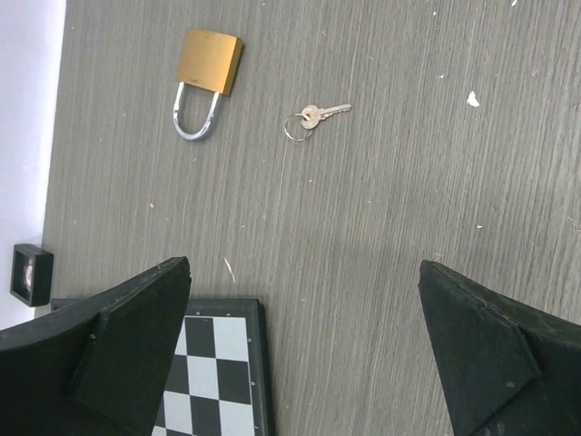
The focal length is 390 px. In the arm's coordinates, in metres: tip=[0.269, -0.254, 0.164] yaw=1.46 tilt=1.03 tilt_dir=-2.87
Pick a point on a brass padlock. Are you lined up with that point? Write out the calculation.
Brass padlock: at (210, 54)
Where the gripper would land if it went straight down: (415, 254)
Gap right in the picture ≈ -0.174 m
Gap up in the picture ≈ 0.175 m
Picture right, in the arm's axes = (cos(yaw), sin(yaw)) = (cos(1.46), sin(1.46)) = (0.111, 0.994)
Picture up, in the arm's axes = (-sin(yaw), cos(yaw)) = (-0.994, 0.111)
Move = gap right × picture right + gap up × picture up = -0.174 × (0.111, 0.994) + 0.175 × (-0.994, 0.111) = (-0.193, -0.154) m
Target = tip + move = (0.269, -0.254) + (-0.193, -0.154) = (0.076, -0.408) m
Length of the move = √((-0.193)² + (-0.154)²) = 0.247 m
Lined up (within 0.02 m)? 0.247 ≥ 0.02, so no
